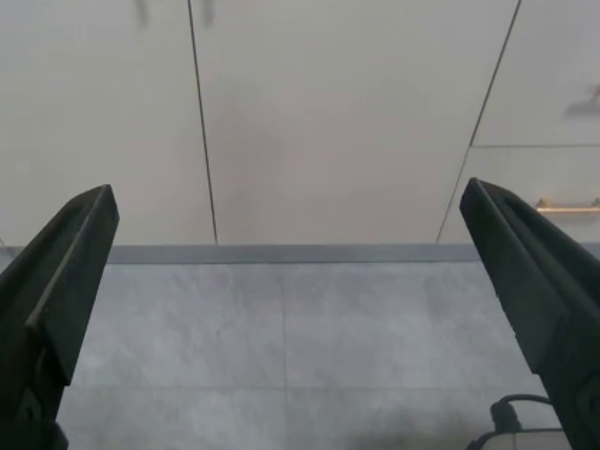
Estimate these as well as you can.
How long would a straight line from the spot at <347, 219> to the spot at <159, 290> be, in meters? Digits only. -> 0.423
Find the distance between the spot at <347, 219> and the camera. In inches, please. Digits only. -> 34.0
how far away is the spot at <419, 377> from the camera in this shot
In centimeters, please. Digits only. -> 85.6
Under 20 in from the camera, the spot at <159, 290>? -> no
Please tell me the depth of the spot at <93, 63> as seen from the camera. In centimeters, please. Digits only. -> 60.2
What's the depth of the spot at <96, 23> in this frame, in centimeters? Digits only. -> 56.4
